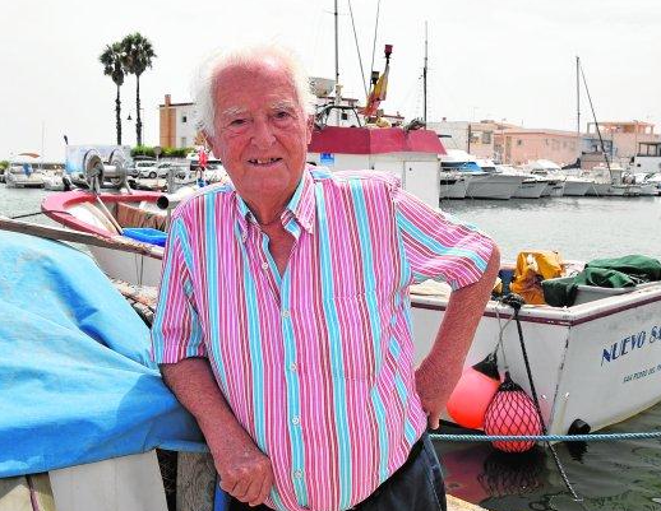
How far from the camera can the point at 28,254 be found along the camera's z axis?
2459 millimetres

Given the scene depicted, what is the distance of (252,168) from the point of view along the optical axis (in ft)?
6.25

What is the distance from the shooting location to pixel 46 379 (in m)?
1.99

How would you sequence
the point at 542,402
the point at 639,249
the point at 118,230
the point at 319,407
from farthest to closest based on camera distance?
the point at 639,249 > the point at 118,230 > the point at 542,402 > the point at 319,407

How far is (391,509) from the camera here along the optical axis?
1.97m

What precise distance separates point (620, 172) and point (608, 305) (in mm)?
73973

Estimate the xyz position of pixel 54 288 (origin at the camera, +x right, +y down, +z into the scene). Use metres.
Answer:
(-0.85, 0.10, 2.42)

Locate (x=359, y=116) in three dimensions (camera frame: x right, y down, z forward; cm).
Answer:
(58, -279, 1554)

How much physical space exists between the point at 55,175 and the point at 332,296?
240ft

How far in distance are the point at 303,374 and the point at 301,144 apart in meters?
0.57

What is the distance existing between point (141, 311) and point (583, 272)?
5.43 metres

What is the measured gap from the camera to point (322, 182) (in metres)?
1.99

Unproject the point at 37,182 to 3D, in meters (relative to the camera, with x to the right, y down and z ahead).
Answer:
(-25.85, -6.42, 69.22)

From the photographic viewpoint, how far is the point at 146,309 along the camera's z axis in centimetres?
302

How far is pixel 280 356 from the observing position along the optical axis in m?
1.85

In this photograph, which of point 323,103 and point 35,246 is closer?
point 35,246

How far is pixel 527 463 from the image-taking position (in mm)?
6700

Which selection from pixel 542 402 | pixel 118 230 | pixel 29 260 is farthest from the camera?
pixel 118 230

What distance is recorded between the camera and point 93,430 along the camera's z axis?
1.95 m

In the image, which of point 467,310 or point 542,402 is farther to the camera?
point 542,402

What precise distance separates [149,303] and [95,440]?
4.10 ft

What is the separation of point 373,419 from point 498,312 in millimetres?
4589

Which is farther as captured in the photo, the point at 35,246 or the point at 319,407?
the point at 35,246
